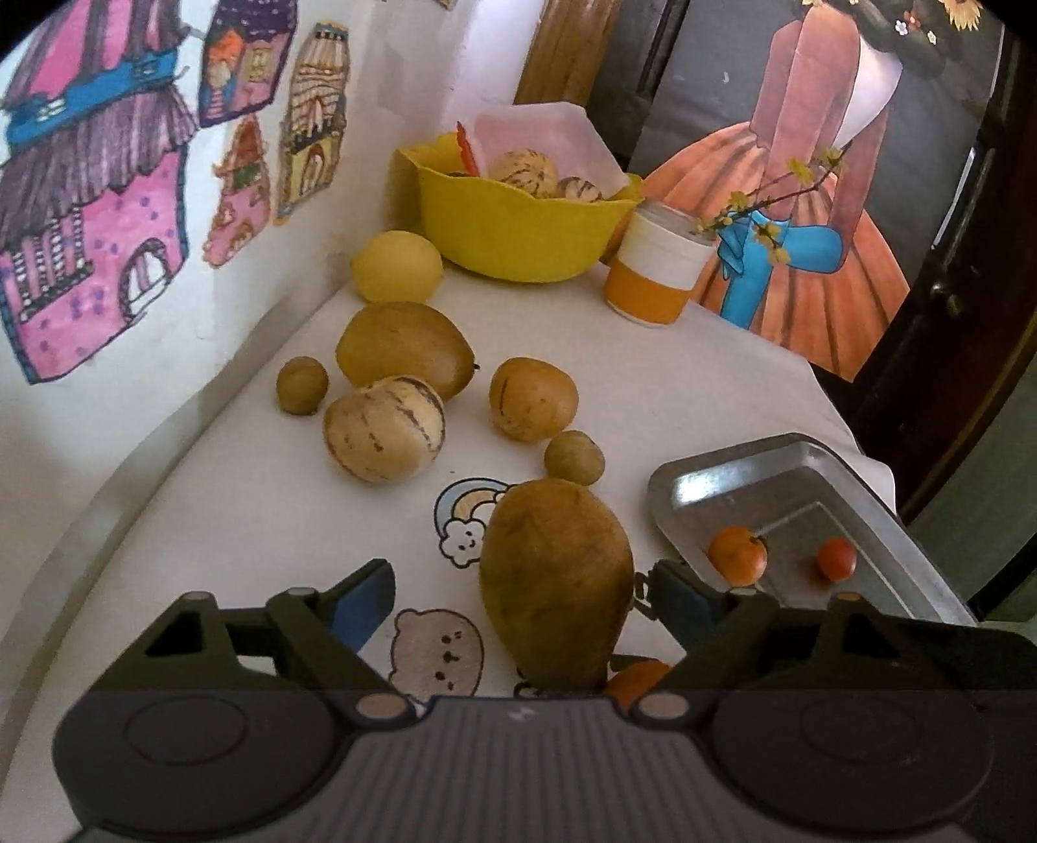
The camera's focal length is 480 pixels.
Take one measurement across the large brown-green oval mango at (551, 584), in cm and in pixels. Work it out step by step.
Actual size ≈ 4.8 cm
Endpoints: (480, 579), (633, 590)
Size in the image = √((633 − 480)² + (590 − 579)²) = 153 px
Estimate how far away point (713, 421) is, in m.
0.33
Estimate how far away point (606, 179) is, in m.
0.39
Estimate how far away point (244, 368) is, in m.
0.21
